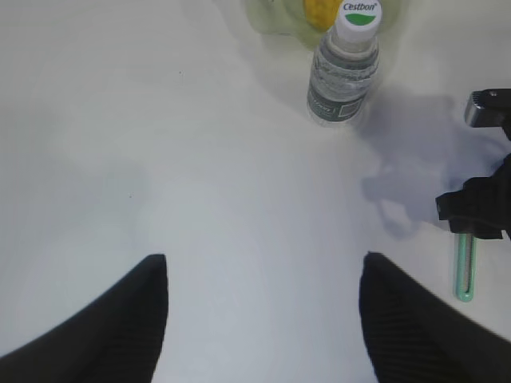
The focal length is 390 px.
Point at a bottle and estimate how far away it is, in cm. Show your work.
Pixel: (343, 68)
Opposite edges: (313, 55), (376, 68)
Apparent span = sqrt((376 - 313)^2 + (68 - 55)^2) = 64 px
Real span ≈ 5.6 cm
Distance from the camera = focal length * real span / apparent span = 390 * 5.6 / 64 = 34.1 cm
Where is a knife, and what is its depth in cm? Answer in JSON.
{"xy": [465, 267], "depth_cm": 41.2}
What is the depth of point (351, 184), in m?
0.441
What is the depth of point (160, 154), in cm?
46.7
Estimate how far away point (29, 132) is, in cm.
48.6
